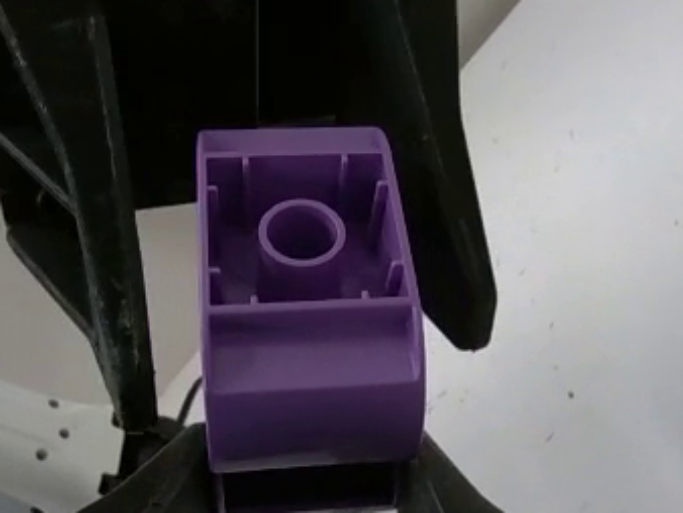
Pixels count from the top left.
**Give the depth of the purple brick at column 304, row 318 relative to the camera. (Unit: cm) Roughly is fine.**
12 centimeters

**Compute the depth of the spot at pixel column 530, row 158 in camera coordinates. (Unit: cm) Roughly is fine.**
54 centimeters

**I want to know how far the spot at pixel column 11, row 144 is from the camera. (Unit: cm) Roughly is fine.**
16 centimeters

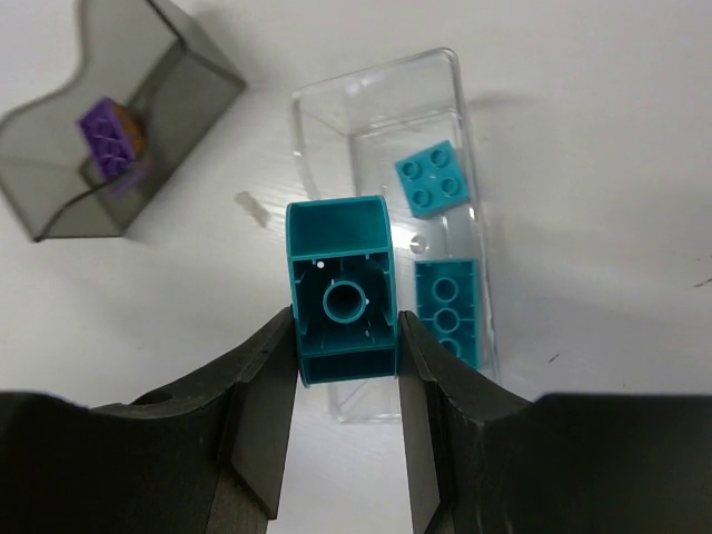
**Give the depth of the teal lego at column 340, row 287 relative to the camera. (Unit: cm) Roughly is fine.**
14 centimeters

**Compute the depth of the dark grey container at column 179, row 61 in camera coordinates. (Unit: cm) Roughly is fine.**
23 centimeters

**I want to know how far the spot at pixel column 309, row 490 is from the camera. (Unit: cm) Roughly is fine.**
29 centimeters

